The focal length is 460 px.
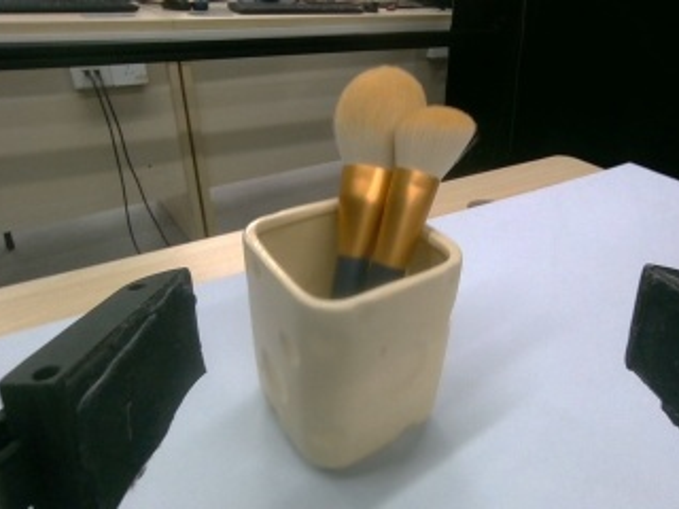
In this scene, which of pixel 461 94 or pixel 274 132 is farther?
pixel 274 132

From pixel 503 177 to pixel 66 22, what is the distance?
106.1cm

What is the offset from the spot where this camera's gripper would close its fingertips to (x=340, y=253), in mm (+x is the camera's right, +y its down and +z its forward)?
(-16, -8, 119)

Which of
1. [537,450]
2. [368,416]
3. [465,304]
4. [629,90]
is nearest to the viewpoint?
[368,416]

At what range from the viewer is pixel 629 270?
1.273ft

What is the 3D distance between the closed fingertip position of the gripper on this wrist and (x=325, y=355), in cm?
8.1

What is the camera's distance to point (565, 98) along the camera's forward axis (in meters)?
1.235

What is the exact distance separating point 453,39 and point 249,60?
601 millimetres

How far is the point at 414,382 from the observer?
22.2 centimetres

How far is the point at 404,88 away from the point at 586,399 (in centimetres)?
21.2

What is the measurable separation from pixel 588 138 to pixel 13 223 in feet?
5.037

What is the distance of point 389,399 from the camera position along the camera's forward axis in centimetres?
21.6

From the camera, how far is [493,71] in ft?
4.443

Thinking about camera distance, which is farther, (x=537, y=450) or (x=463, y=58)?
(x=463, y=58)

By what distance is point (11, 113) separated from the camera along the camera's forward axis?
1.136 meters

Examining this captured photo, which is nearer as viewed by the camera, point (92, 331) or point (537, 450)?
point (92, 331)

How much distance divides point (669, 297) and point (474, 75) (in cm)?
142.2

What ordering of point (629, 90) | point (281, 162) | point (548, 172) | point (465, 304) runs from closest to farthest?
point (465, 304) < point (548, 172) < point (629, 90) < point (281, 162)

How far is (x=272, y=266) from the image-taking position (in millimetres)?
192

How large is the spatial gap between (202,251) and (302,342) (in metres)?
0.284

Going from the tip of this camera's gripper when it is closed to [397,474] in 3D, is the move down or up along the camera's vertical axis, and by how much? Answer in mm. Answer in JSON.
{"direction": "down", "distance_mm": 103}

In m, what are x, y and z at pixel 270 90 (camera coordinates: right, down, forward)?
(-0.217, -0.521, 1.475)

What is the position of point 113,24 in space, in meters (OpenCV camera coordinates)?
(-0.538, -0.549, 1.126)

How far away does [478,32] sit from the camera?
1272 millimetres

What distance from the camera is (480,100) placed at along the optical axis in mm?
1397

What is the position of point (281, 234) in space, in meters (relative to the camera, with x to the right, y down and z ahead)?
(-0.029, -0.010, 0.232)

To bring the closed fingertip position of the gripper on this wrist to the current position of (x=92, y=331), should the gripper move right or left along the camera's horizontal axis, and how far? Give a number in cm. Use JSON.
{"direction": "left", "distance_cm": 5.3}
